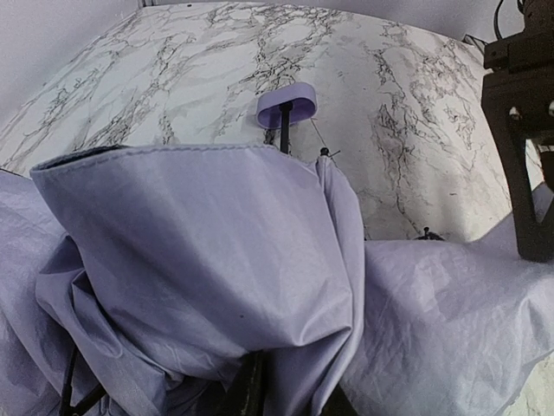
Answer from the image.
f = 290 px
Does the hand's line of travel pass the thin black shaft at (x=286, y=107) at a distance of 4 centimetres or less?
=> No
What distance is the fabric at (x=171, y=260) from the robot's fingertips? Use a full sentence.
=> Measured at the fingertips, my distance to the fabric at (x=171, y=260) is 5.7 centimetres.
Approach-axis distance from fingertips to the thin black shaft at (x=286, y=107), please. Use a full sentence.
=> Along the tool axis, the thin black shaft at (x=286, y=107) sits beyond the tool tip by 18.1 centimetres.
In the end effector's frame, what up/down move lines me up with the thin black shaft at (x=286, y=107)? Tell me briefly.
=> Move 7.1 centimetres up.
